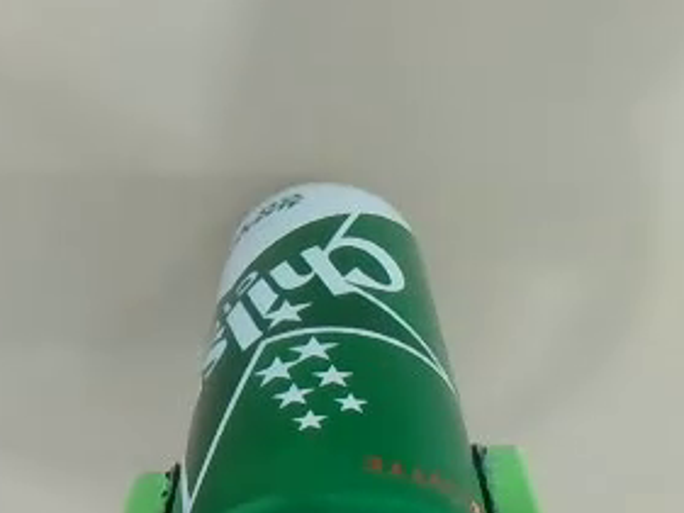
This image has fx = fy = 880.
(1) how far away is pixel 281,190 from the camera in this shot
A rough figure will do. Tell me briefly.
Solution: The camera is 224 millimeters from pixel 281,190.
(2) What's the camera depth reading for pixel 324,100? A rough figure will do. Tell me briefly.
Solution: It's roughly 216 millimeters from the lens.
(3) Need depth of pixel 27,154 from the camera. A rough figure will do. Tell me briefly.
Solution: Somewhere near 217 millimeters.
